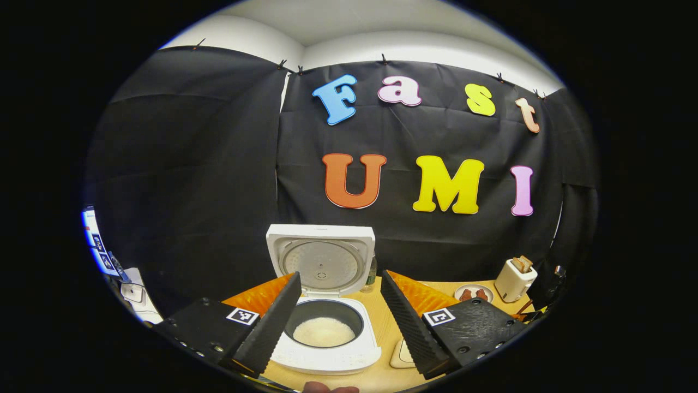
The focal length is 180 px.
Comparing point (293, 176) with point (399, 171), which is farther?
point (293, 176)

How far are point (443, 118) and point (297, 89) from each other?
816 mm

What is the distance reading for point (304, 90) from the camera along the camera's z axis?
0.803 meters

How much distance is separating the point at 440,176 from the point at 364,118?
468 mm

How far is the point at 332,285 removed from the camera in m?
0.398

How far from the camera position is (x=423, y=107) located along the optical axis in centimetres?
66.1

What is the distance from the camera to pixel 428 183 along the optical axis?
0.690 m

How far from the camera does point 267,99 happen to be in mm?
726

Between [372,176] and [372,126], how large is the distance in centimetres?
27.4

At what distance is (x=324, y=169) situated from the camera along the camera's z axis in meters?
0.824

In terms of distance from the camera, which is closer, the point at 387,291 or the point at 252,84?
the point at 387,291

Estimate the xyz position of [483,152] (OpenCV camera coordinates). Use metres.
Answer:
(0.632, -0.240, 0.601)

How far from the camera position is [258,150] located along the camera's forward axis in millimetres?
746

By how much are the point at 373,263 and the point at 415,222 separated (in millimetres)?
300

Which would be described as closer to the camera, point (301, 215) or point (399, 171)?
point (399, 171)

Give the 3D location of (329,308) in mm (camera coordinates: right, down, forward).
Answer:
(-49, 342, 380)

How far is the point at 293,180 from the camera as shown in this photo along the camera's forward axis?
2.792 feet
